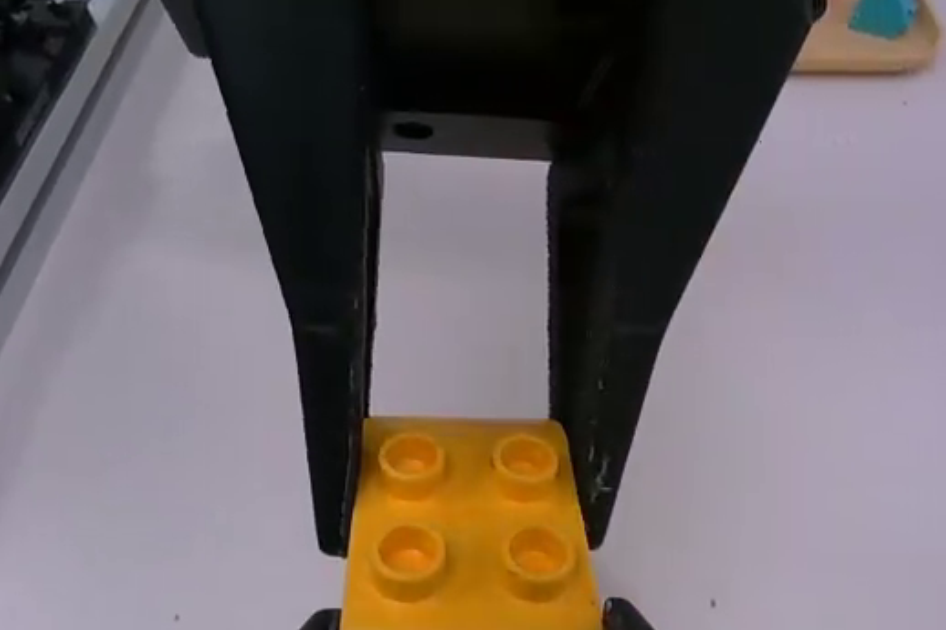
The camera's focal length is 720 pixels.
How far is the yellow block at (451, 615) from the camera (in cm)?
9.0
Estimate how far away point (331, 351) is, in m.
0.09
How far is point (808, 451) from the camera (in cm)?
30.6
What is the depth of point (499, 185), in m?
0.39
